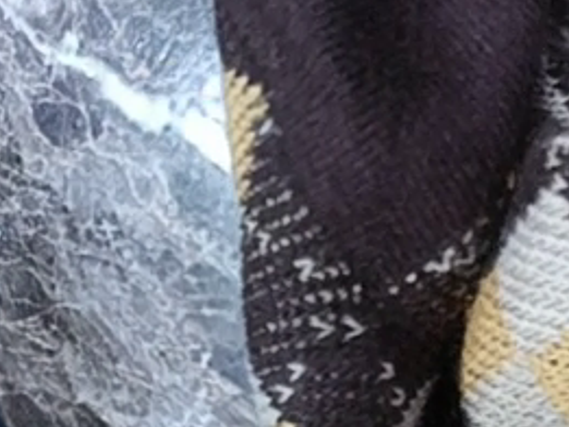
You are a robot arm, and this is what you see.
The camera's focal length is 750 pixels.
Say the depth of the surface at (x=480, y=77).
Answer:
Estimated at 7.7 centimeters.
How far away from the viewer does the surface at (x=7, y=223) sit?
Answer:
The camera is 14.1 centimeters from the surface at (x=7, y=223).
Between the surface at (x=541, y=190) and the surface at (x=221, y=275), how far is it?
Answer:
Estimated: 5.5 centimeters.
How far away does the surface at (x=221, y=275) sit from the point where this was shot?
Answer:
Roughly 11.4 centimeters from the viewpoint.
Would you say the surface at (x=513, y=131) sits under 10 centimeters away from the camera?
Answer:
yes
